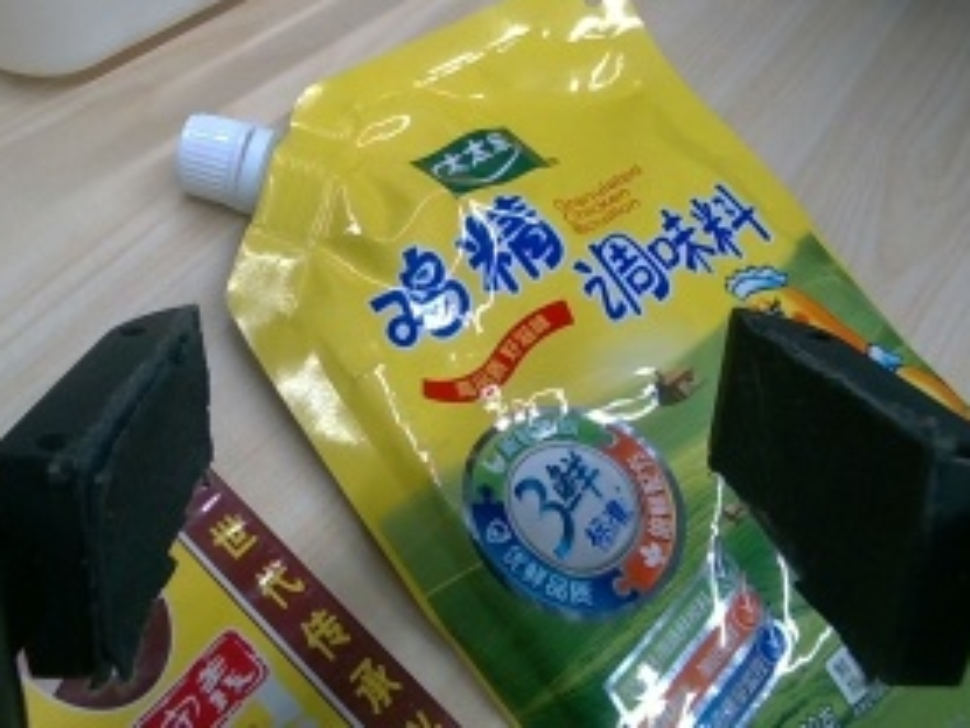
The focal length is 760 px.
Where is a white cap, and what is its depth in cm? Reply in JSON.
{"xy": [229, 145], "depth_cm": 17.6}
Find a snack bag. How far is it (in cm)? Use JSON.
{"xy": [523, 229], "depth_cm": 17.7}
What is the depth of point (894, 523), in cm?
7.0
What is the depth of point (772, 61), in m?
0.263
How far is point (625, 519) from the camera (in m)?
0.145
